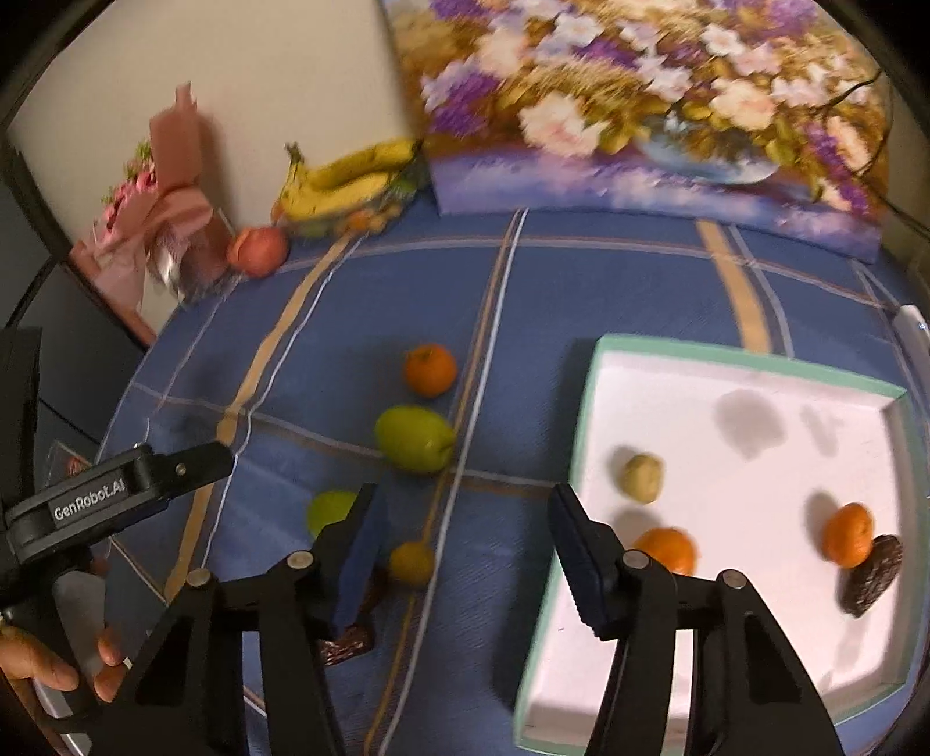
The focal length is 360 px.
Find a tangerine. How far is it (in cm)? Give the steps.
Pixel: (430, 371)
Opposite edges: (407, 383), (453, 356)
Span in pixels = sqrt((453 - 407)**2 + (383 - 356)**2) = 53 px
Actual span ~ 3.6 cm
Depth = focal length * actual span / span in pixels = 360 * 3.6 / 53 = 24.5 cm
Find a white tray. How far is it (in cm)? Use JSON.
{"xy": [763, 442], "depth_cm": 16.6}
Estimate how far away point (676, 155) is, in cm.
24.8
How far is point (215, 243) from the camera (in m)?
0.434
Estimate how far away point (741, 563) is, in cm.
13.7
